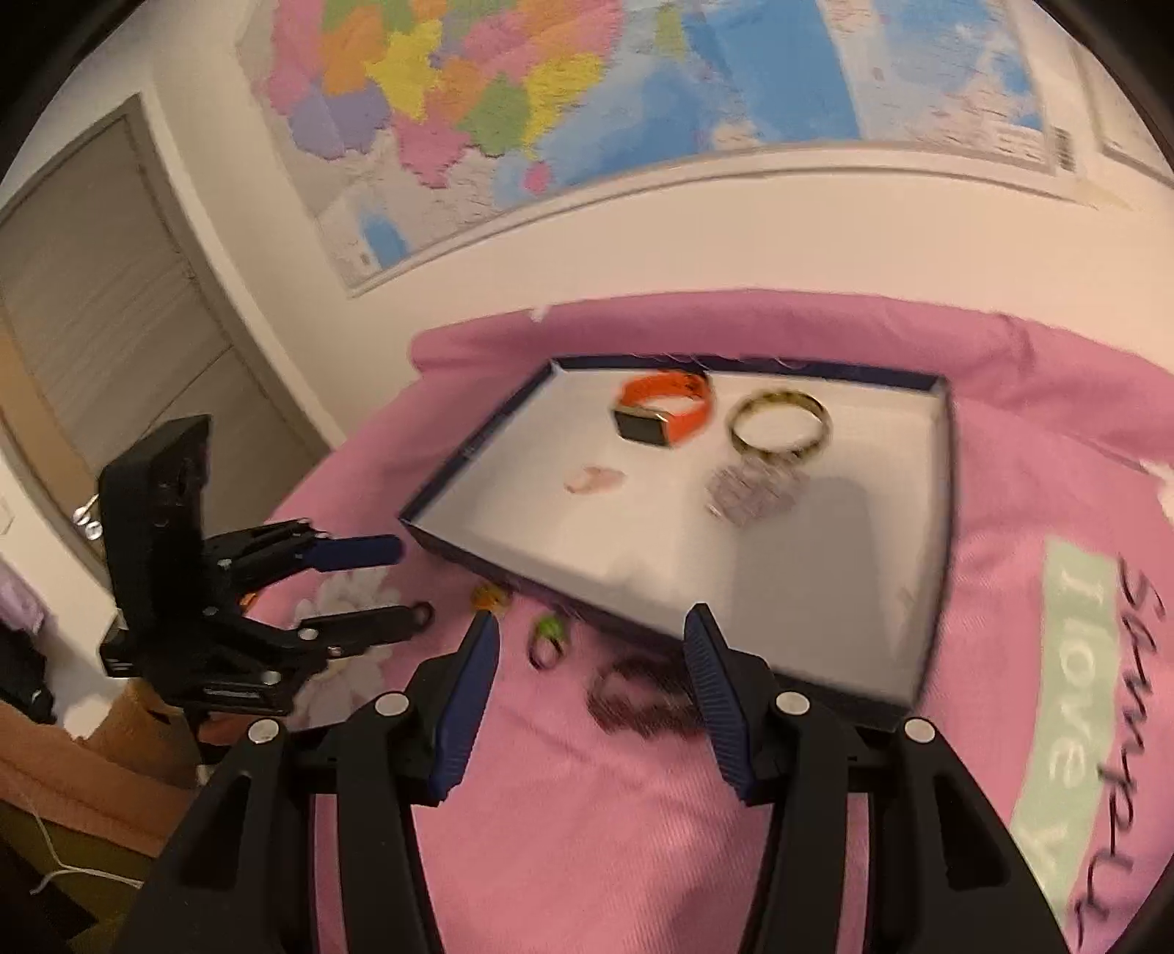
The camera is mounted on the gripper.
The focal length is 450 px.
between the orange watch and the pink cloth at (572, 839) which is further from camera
orange watch

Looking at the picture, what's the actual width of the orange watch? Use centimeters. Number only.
6.3

